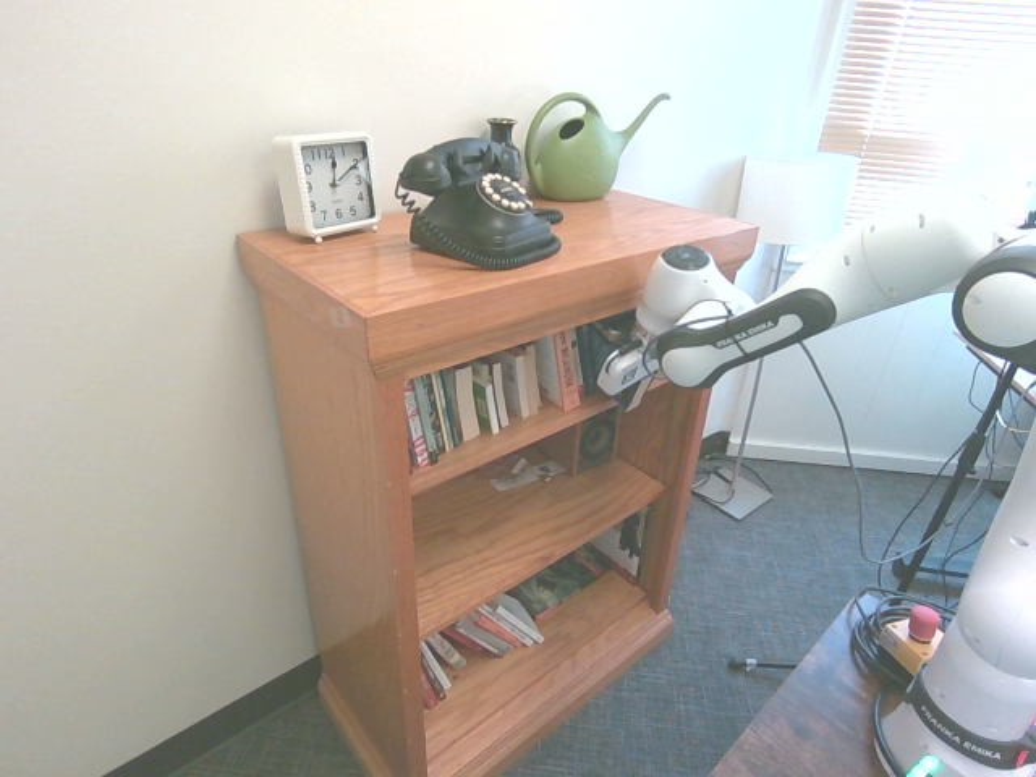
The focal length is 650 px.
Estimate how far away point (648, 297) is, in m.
0.979
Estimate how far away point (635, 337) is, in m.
1.045
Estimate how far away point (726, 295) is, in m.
0.925
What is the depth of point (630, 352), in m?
1.040
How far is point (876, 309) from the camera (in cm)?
75.4
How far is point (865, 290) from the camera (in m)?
0.734
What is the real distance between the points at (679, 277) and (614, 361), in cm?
17.4
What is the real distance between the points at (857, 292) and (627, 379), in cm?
40.3
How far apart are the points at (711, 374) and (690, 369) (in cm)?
2.8
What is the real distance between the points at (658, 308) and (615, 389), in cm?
16.4
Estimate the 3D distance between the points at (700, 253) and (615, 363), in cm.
21.2
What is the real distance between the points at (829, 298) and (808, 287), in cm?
2.7
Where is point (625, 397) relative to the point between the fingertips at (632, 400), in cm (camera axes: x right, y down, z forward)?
-1.6, -0.6, -2.4
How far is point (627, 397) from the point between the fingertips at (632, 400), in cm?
3.4
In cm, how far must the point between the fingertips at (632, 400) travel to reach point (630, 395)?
4.7
